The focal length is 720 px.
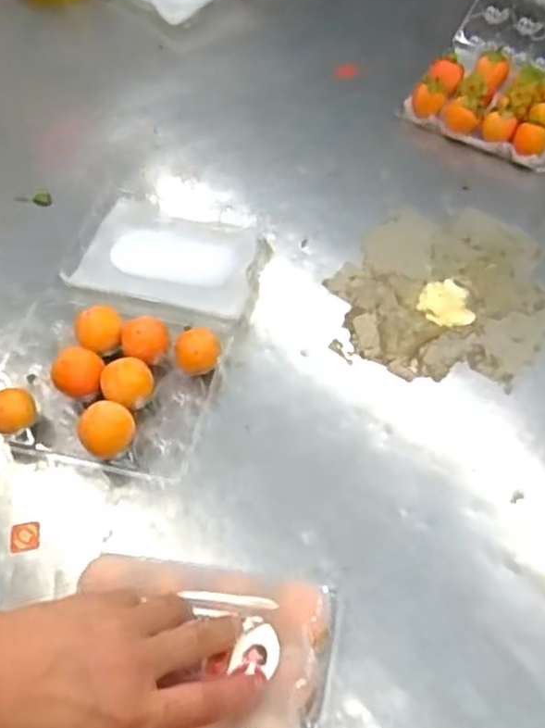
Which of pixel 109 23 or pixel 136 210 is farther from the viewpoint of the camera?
pixel 109 23

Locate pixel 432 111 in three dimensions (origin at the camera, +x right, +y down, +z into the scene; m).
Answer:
(0.184, -0.290, 0.794)

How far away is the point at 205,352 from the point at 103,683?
0.951ft

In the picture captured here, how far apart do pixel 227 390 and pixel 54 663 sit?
302 millimetres

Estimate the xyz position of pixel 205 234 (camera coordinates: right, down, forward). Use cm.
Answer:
(-6.7, -13.1, 72.3)

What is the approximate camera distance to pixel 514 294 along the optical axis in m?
0.687

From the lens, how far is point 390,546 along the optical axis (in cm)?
56.8

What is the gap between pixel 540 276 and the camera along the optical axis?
0.696 m

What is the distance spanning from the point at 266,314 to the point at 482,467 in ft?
0.802

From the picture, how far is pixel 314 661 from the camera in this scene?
474mm

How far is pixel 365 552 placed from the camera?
566 mm

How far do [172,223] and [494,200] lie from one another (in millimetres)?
346

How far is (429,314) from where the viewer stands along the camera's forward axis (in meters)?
0.676

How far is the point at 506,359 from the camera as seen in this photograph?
641mm

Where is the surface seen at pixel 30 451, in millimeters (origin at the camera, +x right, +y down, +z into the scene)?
(-198, 70, 608)

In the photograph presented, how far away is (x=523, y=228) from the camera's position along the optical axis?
732mm

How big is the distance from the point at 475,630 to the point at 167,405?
306mm

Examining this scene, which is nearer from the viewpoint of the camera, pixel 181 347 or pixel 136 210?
pixel 181 347

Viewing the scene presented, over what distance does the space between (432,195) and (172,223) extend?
282mm

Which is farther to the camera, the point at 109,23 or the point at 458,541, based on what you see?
the point at 109,23

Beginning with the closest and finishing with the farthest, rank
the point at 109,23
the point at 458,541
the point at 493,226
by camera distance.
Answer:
the point at 458,541 → the point at 493,226 → the point at 109,23

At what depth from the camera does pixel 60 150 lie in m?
0.839

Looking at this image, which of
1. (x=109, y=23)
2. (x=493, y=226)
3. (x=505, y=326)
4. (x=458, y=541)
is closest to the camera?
(x=458, y=541)
